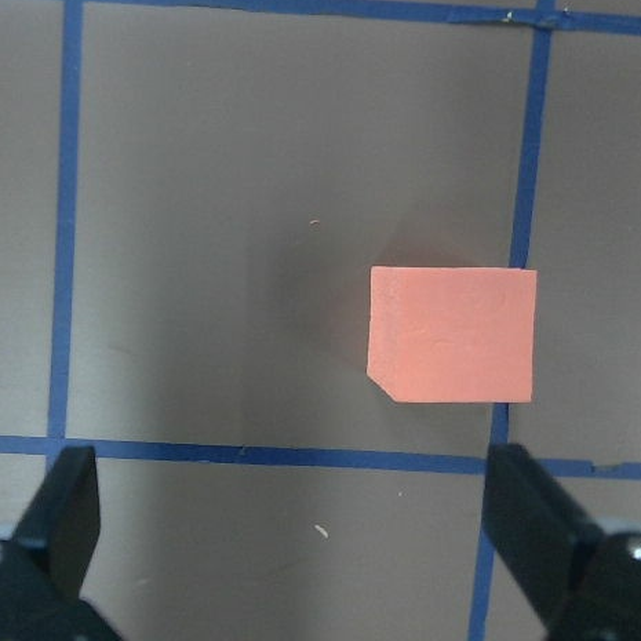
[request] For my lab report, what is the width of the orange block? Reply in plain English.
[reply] Looks like 0.077 m.
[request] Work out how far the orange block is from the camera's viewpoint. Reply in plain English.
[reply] Roughly 0.287 m from the viewpoint.
